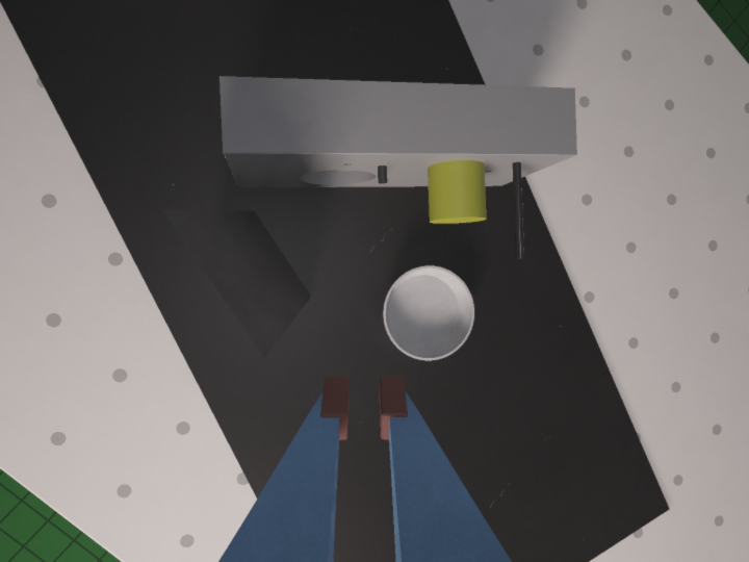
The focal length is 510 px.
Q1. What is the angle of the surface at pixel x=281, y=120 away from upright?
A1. 90°

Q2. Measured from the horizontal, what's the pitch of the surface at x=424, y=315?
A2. 0°

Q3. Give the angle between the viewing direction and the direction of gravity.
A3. 11°

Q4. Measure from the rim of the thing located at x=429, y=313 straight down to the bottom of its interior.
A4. 14 millimetres

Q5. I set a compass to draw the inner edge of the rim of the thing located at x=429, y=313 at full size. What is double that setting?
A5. 57 millimetres

